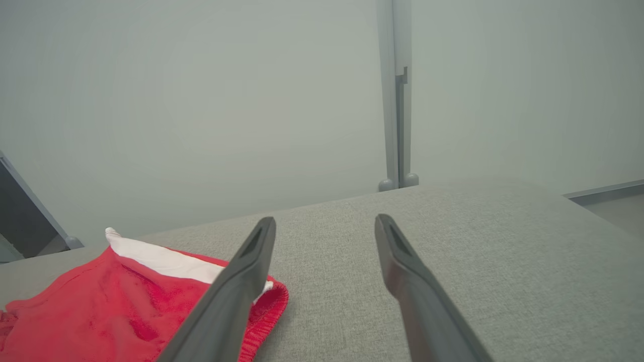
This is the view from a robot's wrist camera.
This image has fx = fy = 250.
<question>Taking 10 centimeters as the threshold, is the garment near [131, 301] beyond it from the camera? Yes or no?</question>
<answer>Yes</answer>
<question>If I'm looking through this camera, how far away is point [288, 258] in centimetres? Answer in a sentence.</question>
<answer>Relative to the camera, point [288, 258] sits at a depth of 27.0 centimeters.</answer>
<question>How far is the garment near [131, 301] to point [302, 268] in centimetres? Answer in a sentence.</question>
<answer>The direct distance between the garment near [131, 301] and point [302, 268] works out to 17.9 centimeters.</answer>
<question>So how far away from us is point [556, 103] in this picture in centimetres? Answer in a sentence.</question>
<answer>The distance from the camera to point [556, 103] comes out to 56.7 centimeters.</answer>
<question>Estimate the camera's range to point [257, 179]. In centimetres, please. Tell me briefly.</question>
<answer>Looking through the camera, point [257, 179] is about 63.6 centimeters away.</answer>
